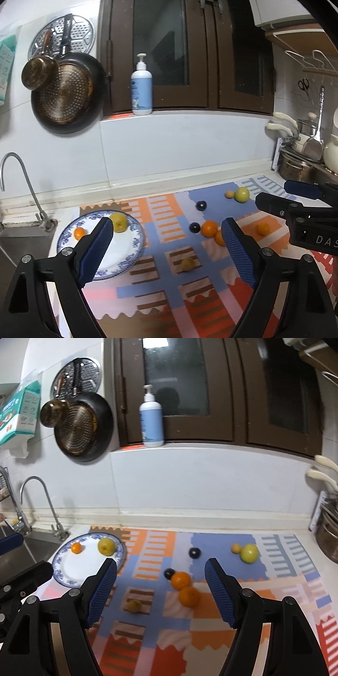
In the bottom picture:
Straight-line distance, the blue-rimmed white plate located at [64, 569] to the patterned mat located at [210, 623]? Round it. 38 centimetres.
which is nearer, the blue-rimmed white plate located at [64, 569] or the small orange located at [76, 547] The blue-rimmed white plate.
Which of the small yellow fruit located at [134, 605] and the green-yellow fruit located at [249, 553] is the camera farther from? The green-yellow fruit.
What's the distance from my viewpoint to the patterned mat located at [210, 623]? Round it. 23 centimetres.
